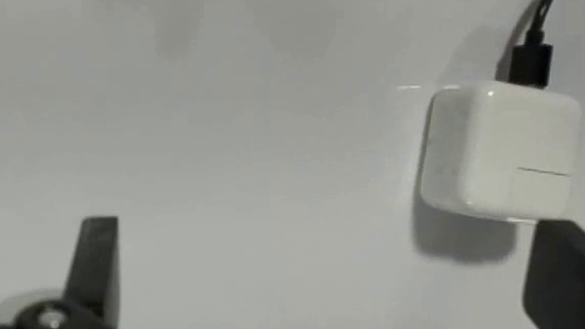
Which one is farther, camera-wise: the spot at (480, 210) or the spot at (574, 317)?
spot at (480, 210)
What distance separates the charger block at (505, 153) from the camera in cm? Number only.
26.6
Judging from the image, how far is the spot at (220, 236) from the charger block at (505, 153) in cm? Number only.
10.0
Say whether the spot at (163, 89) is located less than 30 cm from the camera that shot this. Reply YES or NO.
YES
